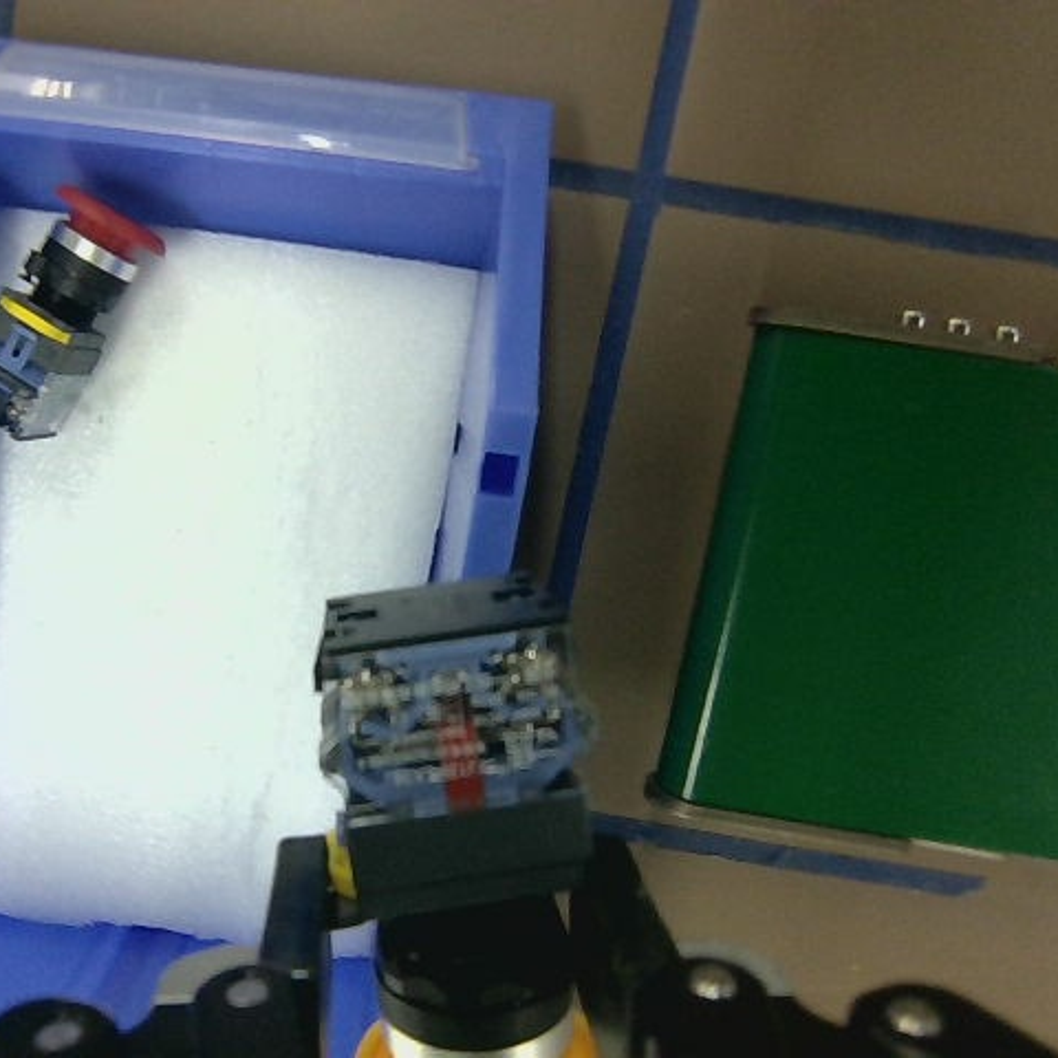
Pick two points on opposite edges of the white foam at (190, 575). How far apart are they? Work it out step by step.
True size ≈ 25.5 cm
Edge pixels: (141, 923), (238, 240)
Apparent size = √((238 − 141)² + (923 − 240)²) = 690 px
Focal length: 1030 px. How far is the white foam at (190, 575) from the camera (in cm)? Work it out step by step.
Depth = focal length × true size / apparent size = 1030 × 25.5 / 690 = 38.1 cm
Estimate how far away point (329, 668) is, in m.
0.154
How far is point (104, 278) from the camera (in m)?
0.335
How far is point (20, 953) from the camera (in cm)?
37.5
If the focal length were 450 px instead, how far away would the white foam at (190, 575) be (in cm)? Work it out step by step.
Depth = focal length × true size / apparent size = 450 × 25.5 / 690 = 16.6 cm
